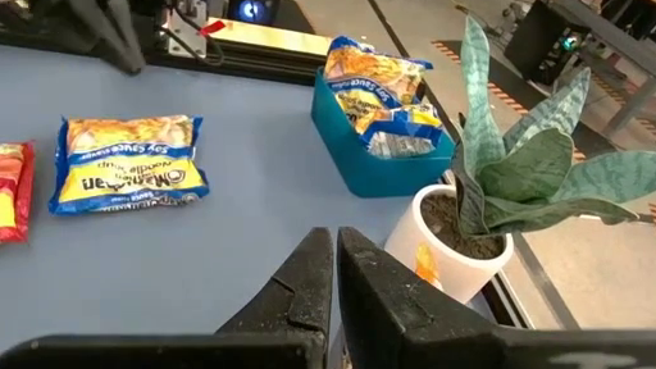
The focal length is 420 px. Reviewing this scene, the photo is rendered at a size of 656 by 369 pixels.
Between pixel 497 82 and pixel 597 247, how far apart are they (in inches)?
58.51

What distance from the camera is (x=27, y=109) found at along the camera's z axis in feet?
1.40

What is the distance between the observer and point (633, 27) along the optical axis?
2886mm

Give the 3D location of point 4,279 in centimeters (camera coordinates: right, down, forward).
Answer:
(-24.4, 7.2, 29.9)

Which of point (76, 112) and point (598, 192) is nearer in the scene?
point (598, 192)

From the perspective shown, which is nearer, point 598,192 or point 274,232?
point 598,192

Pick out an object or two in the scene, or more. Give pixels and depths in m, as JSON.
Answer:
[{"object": "yellow-and-blue Maruchan packet", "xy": [128, 163], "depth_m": 0.377}]

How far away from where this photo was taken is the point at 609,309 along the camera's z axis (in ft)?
5.54

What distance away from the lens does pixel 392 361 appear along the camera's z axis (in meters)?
0.06

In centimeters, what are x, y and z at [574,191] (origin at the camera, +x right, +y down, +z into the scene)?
(18.2, 0.5, 31.9)

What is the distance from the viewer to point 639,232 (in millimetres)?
2154

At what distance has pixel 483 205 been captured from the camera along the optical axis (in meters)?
0.33

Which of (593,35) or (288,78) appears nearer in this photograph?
(288,78)

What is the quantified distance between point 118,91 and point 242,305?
1.048 ft

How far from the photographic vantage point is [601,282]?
1.80 m

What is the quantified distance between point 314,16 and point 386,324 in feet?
10.43

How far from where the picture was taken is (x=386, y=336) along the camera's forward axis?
67mm

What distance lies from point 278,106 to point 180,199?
0.23 meters
